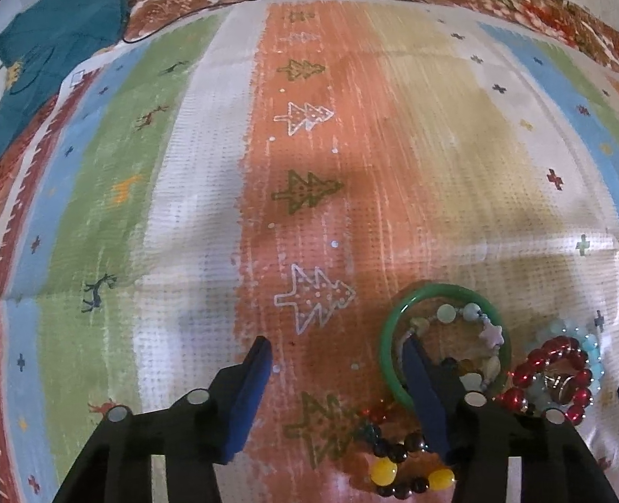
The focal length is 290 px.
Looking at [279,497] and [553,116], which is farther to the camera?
[553,116]

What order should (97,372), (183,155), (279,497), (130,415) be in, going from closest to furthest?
(130,415) → (279,497) → (97,372) → (183,155)

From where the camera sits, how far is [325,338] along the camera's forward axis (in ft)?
0.459

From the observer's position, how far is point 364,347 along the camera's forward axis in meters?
0.137

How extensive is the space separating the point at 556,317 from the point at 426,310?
0.091 m

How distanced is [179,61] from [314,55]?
15.9 centimetres

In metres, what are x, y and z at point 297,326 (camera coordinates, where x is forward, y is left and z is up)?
(0.143, 0.006, -0.038)

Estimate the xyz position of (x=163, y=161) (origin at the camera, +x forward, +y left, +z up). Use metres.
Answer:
(0.192, 0.112, 0.069)

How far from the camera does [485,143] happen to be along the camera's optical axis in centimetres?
17.8

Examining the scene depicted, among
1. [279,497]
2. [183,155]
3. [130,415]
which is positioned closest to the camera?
[130,415]

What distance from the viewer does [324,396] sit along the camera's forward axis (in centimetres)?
12.8

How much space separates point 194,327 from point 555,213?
0.813 ft

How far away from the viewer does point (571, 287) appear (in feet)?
0.427

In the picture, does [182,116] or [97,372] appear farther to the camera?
[182,116]

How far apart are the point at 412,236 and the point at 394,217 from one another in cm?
1.5

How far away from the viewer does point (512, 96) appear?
203mm

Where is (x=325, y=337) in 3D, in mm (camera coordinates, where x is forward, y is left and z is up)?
(140, -7, -43)

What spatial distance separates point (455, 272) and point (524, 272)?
4.9 centimetres

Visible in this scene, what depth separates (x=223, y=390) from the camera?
0.078 m

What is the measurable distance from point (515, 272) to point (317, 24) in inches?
12.92

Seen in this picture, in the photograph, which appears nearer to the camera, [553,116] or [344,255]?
[344,255]

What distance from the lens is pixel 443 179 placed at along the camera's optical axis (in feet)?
0.552

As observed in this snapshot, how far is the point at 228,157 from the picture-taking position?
0.615 feet
